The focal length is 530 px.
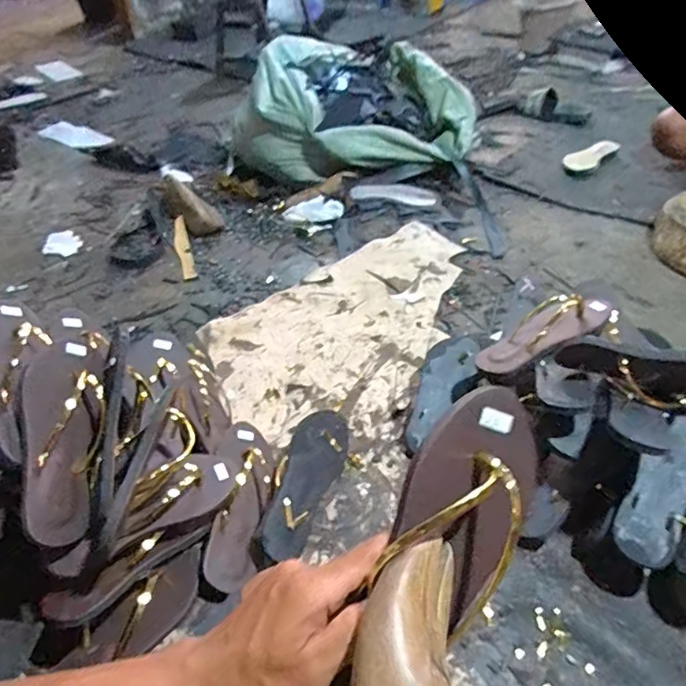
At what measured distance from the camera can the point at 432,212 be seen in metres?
1.319

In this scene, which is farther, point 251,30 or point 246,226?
point 251,30

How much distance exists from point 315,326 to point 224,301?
212mm

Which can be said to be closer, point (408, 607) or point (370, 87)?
point (408, 607)

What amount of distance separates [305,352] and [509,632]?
54.1 cm

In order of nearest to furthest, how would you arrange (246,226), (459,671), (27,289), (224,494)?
(459,671)
(224,494)
(27,289)
(246,226)

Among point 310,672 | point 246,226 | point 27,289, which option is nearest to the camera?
point 310,672

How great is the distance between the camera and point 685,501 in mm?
659

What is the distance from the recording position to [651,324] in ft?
3.369

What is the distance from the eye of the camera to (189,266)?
1.175 metres

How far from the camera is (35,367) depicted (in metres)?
0.613

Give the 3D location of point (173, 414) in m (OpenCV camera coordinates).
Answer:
(-0.212, 0.089, 0.660)

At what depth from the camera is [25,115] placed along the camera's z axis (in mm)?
2043

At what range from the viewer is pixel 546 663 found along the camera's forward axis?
1.985 feet

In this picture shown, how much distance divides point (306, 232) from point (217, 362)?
0.470 metres

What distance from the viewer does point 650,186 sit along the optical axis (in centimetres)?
136.5

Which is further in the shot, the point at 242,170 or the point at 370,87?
the point at 242,170

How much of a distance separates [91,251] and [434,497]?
3.750 ft

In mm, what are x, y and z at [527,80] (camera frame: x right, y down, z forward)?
(722, -1026, 2064)

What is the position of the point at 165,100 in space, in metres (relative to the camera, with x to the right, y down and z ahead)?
(-0.700, -0.955, 2.082)

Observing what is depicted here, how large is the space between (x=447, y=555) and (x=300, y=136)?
126.9cm

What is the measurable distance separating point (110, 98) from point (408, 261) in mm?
1545

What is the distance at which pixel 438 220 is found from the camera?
130.2cm
